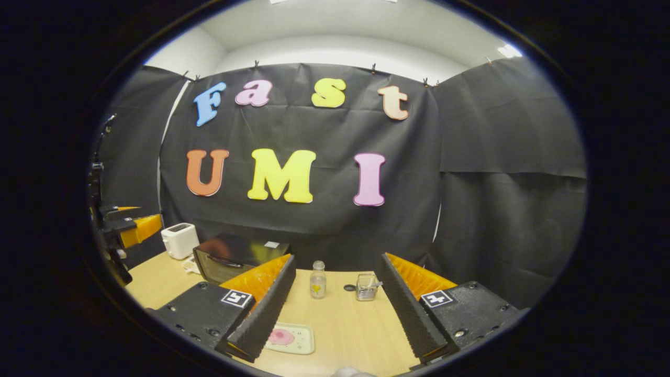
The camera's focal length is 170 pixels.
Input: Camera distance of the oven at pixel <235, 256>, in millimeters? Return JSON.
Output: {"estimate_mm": 456}
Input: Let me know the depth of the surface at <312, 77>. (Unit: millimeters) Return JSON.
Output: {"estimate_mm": 835}
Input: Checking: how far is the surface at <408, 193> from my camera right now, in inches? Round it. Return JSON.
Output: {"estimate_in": 35}
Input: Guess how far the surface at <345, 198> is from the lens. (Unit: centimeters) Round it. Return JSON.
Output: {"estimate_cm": 86}
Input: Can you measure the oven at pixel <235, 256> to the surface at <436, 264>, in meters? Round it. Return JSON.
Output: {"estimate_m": 1.02}
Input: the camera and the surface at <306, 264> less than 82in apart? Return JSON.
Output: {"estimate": true}
